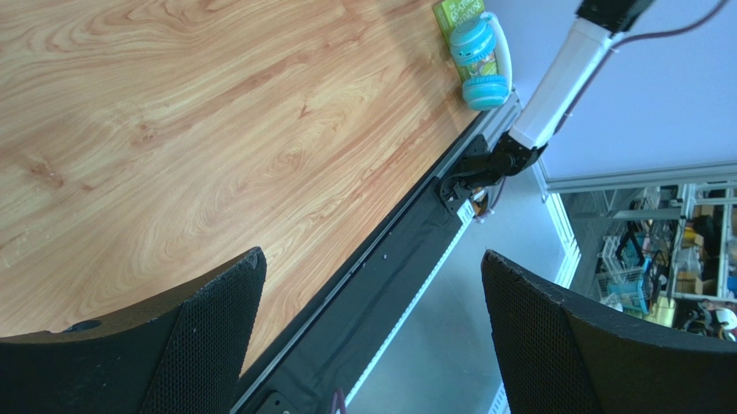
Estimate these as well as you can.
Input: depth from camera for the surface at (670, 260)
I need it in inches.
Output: It's 152.8 in away.
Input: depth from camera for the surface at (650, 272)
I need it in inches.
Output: It's 144.1 in away.
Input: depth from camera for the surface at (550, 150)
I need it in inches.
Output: It's 36.8 in away.
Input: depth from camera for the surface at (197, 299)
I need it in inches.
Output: It's 3.6 in away.
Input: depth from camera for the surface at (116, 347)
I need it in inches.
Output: It's 2.5 in away.
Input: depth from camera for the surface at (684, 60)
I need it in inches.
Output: It's 26.3 in away.
